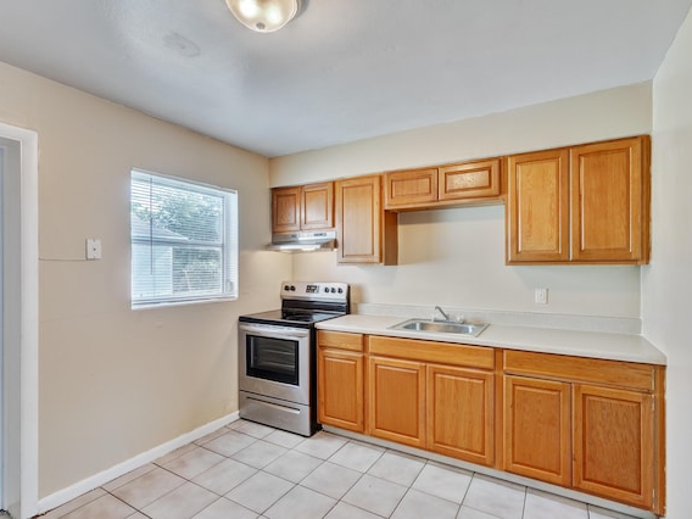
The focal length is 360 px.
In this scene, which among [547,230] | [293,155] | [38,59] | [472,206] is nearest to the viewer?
[38,59]

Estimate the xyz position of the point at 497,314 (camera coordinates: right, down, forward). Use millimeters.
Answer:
(1171, 426, 2744)

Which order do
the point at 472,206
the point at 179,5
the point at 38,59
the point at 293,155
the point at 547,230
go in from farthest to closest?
the point at 293,155
the point at 472,206
the point at 547,230
the point at 38,59
the point at 179,5

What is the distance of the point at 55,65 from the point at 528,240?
9.61ft

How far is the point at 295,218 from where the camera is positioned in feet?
11.5

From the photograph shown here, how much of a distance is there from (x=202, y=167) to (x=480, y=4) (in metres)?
2.32

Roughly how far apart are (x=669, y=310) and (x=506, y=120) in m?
1.49

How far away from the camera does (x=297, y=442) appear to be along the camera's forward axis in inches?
111

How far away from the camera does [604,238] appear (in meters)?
2.13

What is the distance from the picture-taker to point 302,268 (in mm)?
3803

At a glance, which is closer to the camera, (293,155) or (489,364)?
(489,364)

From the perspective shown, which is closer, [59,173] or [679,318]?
[679,318]

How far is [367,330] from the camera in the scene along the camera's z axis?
2.72 meters

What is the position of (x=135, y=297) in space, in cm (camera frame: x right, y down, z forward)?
(-149, 27, 260)

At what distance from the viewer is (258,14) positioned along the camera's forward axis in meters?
1.44

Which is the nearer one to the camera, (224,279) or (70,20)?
(70,20)

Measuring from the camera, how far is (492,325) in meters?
2.70

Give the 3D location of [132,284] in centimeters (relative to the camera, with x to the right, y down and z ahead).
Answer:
(-148, 17, 255)

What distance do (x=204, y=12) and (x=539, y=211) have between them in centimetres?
216

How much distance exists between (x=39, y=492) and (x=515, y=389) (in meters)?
2.76

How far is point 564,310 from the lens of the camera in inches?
98.7

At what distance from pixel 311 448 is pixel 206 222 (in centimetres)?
201

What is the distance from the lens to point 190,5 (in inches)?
58.2
